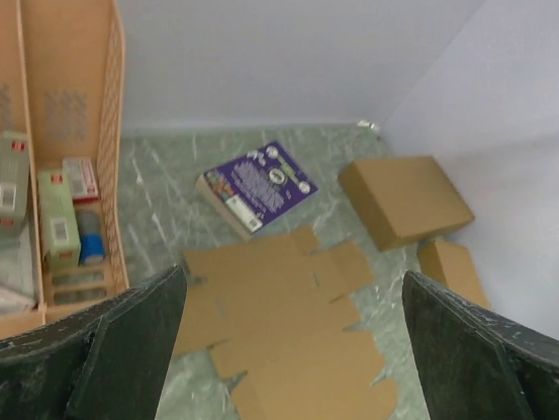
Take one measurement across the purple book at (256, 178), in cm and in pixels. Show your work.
Real size ≈ 12.9 cm
Edge pixels: (241, 156), (281, 214)
Size in pixels = √((281 − 241)² + (214 − 156)²) = 70 px
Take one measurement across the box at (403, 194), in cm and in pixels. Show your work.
Real size ≈ 18.5 cm
Edge pixels: (383, 159), (428, 237)
Size in pixels = √((428 − 383)² + (237 − 159)²) = 90 px
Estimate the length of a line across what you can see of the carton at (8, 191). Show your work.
Real size ≈ 13.1 cm
Edge pixels: (5, 237), (13, 131)
Size in pixels = √((13 − 5)² + (237 − 131)²) = 106 px
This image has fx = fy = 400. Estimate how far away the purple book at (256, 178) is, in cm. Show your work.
Depth = focal length × real size ÷ size in pixels = 400 × 12.9 ÷ 70 = 73.7 cm
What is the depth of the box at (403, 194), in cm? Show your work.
Depth = focal length × real size ÷ size in pixels = 400 × 18.5 ÷ 90 = 82.2 cm
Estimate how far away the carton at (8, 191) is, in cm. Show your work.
Depth = focal length × real size ÷ size in pixels = 400 × 13.1 ÷ 106 = 49.4 cm
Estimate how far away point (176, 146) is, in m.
0.69
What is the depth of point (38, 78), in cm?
44.5
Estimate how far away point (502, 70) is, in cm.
78.3
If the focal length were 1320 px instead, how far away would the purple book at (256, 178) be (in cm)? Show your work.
Depth = focal length × real size ÷ size in pixels = 1320 × 12.9 ÷ 70 = 243.3 cm
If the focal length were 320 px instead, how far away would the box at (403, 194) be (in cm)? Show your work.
Depth = focal length × real size ÷ size in pixels = 320 × 18.5 ÷ 90 = 65.8 cm
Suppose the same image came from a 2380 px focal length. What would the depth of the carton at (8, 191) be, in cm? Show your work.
Depth = focal length × real size ÷ size in pixels = 2380 × 13.1 ÷ 106 = 294.1 cm
